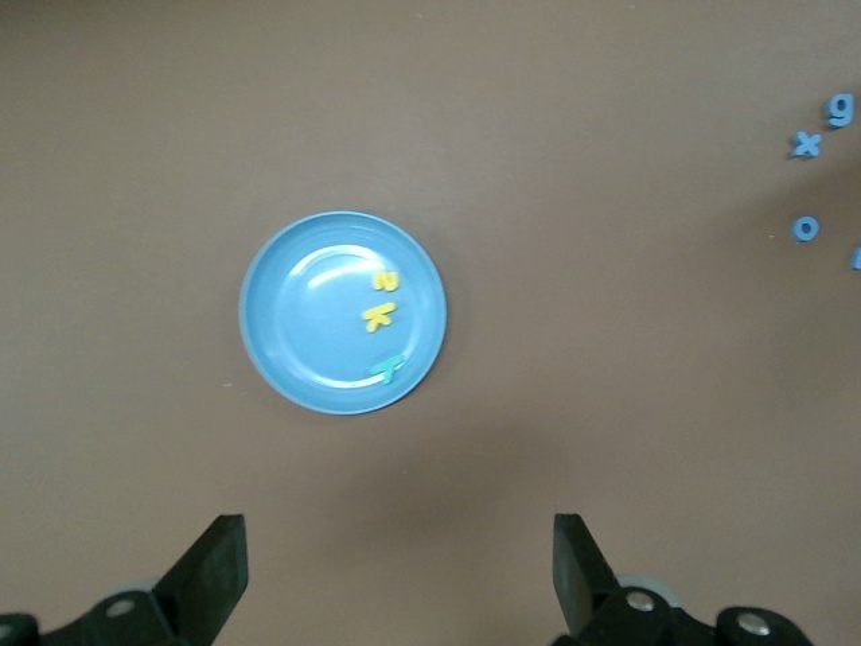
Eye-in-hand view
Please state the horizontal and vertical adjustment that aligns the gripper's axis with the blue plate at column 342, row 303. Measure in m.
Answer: Go 0.083 m to the left and 0.056 m up.
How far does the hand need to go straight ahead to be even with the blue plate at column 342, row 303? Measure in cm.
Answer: 36.5 cm in the pointing direction.
